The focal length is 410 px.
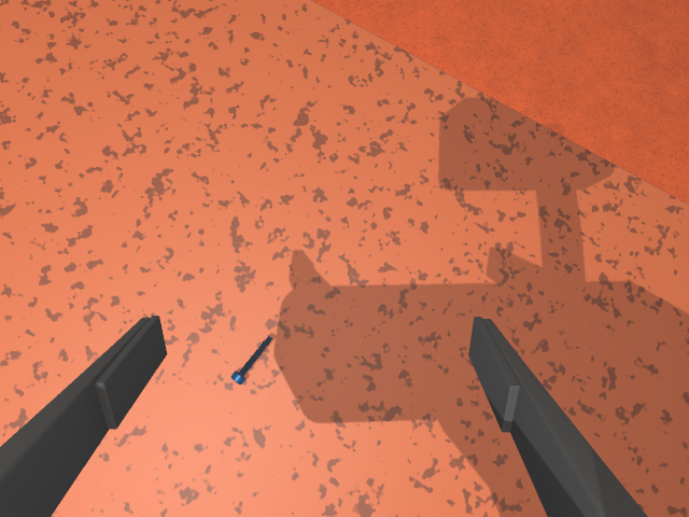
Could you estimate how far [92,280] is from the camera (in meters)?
0.235

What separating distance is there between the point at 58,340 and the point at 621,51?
4.886 ft

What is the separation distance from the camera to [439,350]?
24.2 cm

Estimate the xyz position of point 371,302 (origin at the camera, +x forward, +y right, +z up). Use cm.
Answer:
(24.5, 1.6, -2.6)

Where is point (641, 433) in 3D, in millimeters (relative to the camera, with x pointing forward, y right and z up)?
(242, 174, -102)

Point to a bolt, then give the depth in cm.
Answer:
(249,364), 22.8 cm

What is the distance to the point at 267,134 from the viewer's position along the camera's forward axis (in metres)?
0.261

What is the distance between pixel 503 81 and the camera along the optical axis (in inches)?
44.56

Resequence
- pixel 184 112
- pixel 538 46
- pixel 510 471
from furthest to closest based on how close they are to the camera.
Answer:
pixel 538 46 → pixel 184 112 → pixel 510 471

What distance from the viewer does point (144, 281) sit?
0.238 meters

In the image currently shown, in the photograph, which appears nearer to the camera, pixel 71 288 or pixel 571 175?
pixel 71 288

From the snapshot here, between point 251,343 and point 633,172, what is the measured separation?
123.3 cm

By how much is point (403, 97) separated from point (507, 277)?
0.135 metres

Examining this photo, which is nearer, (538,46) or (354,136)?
(354,136)

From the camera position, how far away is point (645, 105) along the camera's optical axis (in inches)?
45.32

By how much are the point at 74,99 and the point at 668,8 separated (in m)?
1.618

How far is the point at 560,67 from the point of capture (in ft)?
3.788

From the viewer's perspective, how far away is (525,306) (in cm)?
25.2
